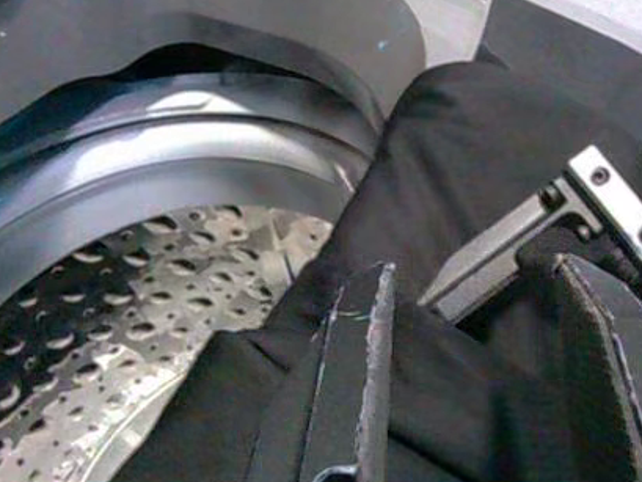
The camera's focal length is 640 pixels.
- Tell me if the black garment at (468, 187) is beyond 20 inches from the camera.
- no
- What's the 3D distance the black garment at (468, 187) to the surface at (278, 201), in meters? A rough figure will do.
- 0.29 meters
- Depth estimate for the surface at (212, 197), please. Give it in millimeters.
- 521 millimeters
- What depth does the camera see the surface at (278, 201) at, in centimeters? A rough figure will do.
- 51 centimeters
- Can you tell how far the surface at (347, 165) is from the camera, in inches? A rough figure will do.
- 18 inches
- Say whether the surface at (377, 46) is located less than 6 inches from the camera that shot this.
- no
